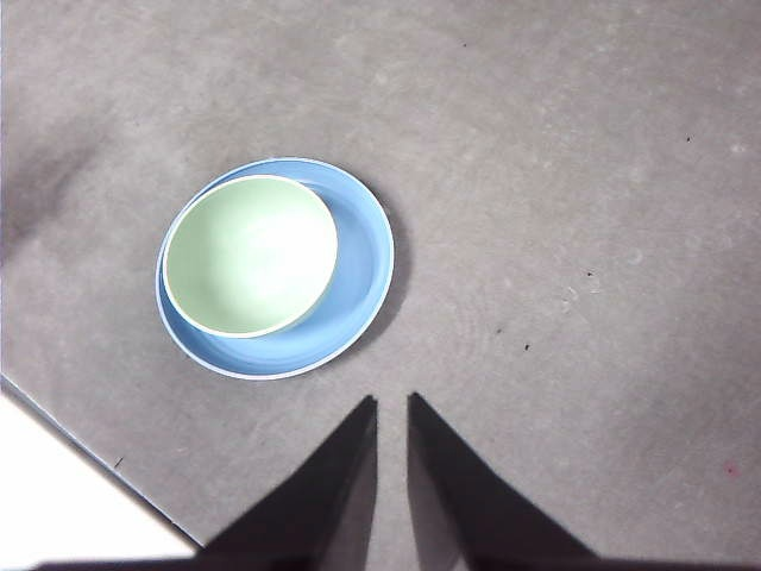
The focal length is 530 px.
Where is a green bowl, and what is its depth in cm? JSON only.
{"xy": [252, 250], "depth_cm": 46.2}
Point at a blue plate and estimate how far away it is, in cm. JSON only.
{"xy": [297, 350], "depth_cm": 42.8}
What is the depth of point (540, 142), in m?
0.493
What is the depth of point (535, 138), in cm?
49.5
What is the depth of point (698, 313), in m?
0.421
